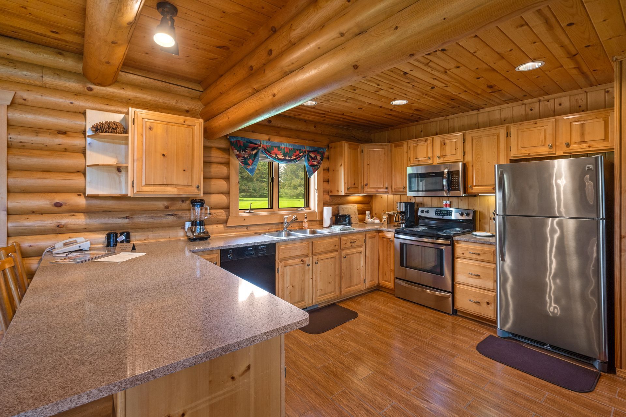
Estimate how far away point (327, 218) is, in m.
4.32
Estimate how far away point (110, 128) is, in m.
2.49
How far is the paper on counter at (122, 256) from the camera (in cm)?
219.1
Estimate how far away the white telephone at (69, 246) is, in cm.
240.2
